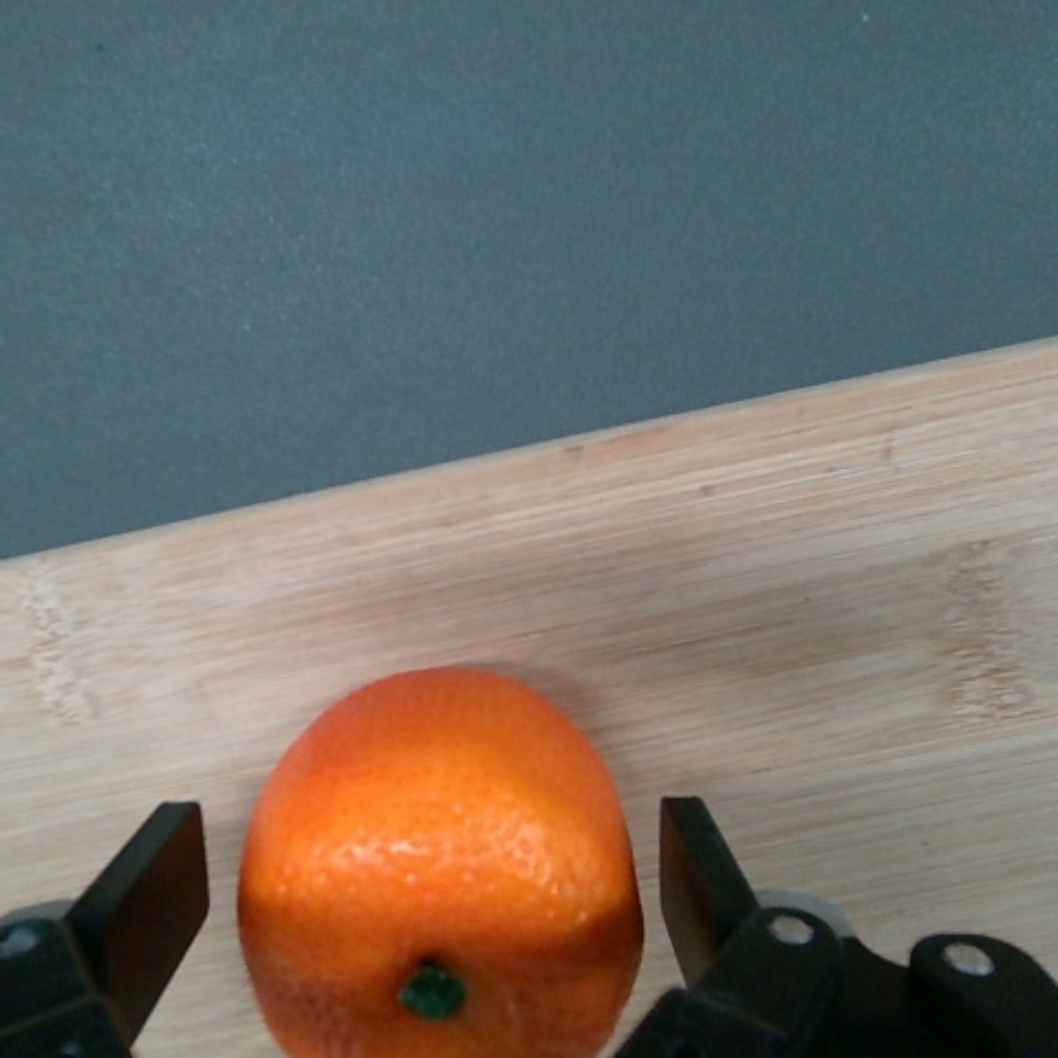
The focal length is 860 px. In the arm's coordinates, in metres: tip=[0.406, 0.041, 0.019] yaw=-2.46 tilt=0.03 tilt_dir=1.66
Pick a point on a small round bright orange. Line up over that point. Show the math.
Small round bright orange: at (437, 862)
Spot straight below the gripper: (435, 861)
Offset right in the image ≈ 0.004 m
Offset up in the image ≈ 0.020 m
Image right, in the arm's axes = (cos(yaw), sin(yaw)) = (cos(-2.46), sin(-2.46)) = (-0.777, -0.630)
Image up, in the arm's axes = (-sin(yaw), cos(yaw)) = (0.630, -0.777)
Move = offset right × image right + offset up × image up = 0.004 × (-0.777, -0.630) + 0.020 × (0.630, -0.777) = (0.009, -0.018) m
Goal = tip + move = (0.406, 0.041) + (0.009, -0.018) = (0.415, 0.023) m
Length of the move = √(0.009² + (-0.018)²) = 0.02012 m
Already lined up (within 0.02 m)? 0.02012 ≥ 0.02, so no
